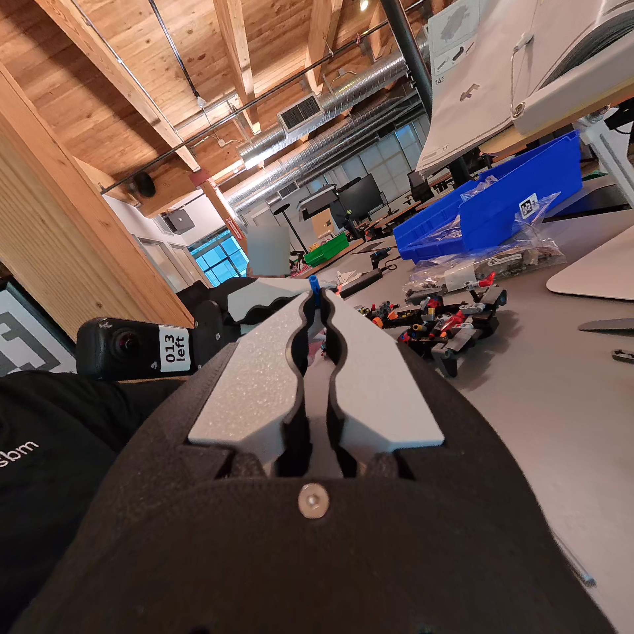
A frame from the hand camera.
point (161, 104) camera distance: 345 cm
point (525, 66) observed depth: 25 cm
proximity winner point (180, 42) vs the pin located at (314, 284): the pin located at (314, 284)
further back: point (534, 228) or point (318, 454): point (534, 228)
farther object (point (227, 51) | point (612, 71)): point (227, 51)
